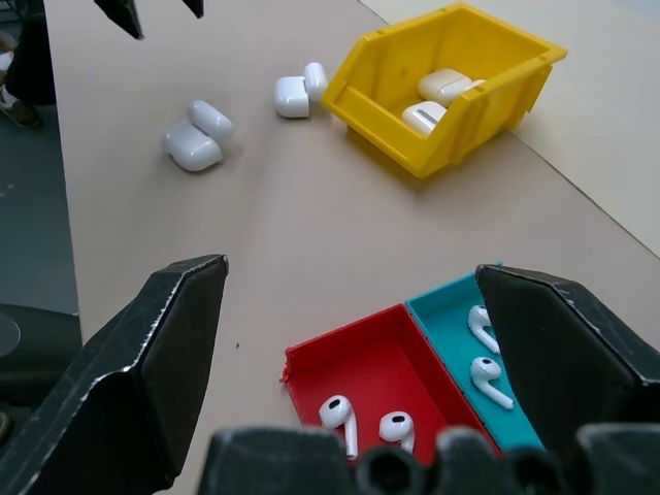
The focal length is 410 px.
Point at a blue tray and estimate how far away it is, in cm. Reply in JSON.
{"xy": [440, 309], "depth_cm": 24.4}
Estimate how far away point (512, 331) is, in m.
0.09
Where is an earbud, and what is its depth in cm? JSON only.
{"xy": [485, 370], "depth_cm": 21.6}
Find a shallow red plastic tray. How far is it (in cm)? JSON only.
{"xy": [376, 361], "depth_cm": 22.6}
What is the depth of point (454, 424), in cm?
20.3
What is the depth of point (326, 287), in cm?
25.9
